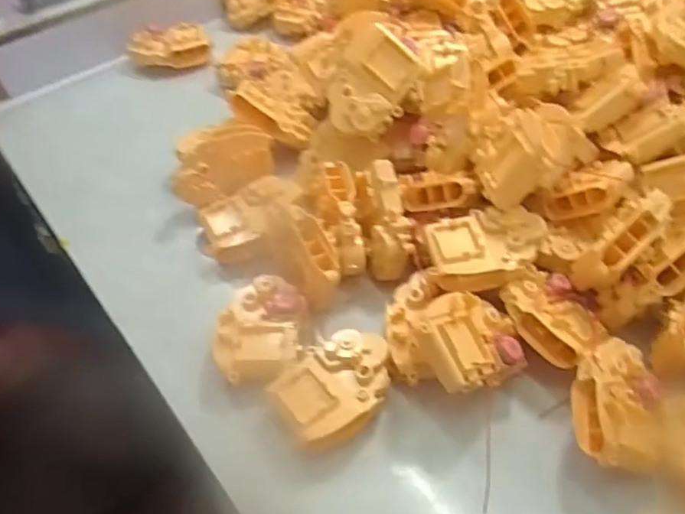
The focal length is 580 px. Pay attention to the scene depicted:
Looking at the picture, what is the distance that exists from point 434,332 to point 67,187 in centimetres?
46.9

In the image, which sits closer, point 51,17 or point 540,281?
point 540,281

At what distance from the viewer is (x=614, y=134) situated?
1.763ft

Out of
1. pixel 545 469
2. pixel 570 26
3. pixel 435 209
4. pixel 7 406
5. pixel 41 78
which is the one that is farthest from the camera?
pixel 7 406

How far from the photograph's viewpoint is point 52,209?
653 millimetres

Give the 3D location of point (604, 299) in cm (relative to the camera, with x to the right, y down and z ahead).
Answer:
(21.2, 3.5, 45.0)

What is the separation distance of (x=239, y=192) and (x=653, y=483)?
17.29 inches

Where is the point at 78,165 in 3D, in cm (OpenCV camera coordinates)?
(-29.0, -9.6, 69.2)

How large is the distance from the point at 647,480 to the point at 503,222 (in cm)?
22.7

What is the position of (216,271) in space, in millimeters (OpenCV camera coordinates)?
(-115, 16, 557)

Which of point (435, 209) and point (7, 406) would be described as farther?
point (7, 406)

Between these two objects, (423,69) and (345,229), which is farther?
(423,69)

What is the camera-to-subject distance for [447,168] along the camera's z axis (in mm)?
524

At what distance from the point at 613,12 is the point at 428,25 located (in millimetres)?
215

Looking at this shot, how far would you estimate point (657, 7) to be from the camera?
66.1cm

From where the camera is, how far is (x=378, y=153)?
1.899ft

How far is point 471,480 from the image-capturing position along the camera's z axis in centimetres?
39.1

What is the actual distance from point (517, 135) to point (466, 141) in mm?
48

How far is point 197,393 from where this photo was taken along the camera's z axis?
0.48 metres

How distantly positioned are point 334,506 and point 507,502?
0.12 meters

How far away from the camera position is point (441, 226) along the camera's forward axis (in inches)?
19.30

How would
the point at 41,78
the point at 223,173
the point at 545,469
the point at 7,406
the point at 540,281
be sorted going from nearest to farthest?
the point at 545,469, the point at 540,281, the point at 223,173, the point at 41,78, the point at 7,406

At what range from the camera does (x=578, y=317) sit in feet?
1.47
